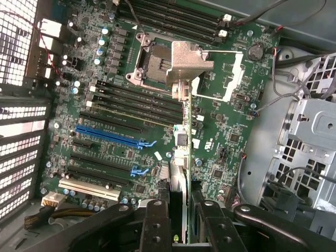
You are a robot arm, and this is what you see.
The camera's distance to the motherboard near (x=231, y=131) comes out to 30.4 cm.
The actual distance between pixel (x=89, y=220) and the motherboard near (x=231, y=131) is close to 25.2 cm.
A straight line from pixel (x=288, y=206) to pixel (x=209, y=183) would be 10.6 cm long.
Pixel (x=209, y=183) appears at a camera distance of 31.2 cm.
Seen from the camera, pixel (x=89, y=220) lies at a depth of 8.8 cm.
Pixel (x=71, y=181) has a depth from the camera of 29.4 cm.
